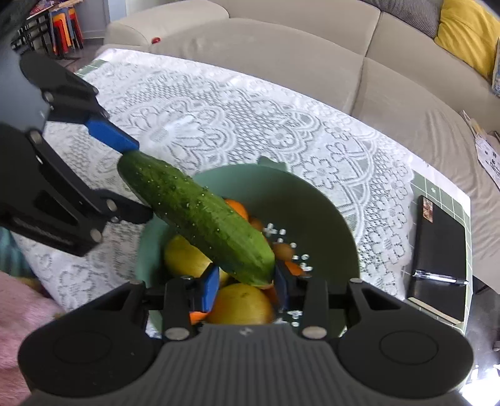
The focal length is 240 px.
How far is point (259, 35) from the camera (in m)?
0.690
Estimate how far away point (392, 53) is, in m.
0.747
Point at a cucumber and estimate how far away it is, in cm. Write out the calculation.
Pixel: (202, 217)
Edges: (182, 235), (215, 195)
Apparent span = sqrt((215 - 182)^2 + (235 - 195)^2) = 52 px
Real span: about 3.2 cm
Distance from the camera = focal length * real span / apparent span = 240 * 3.2 / 52 = 14.8 cm
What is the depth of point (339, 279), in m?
0.209
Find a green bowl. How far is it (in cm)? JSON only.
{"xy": [273, 195], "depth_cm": 25.7}
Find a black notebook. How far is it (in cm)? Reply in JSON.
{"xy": [440, 237], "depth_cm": 30.1}
